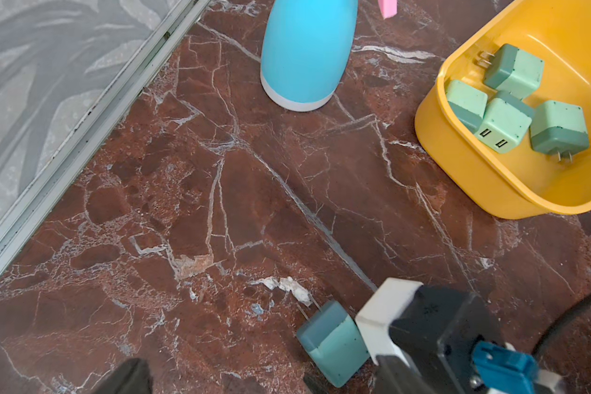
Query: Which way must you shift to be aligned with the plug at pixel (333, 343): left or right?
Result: right
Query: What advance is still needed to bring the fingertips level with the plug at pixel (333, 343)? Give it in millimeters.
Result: 105
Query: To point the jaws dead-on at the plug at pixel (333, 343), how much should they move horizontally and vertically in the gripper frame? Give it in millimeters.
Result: right by 55 / down by 116
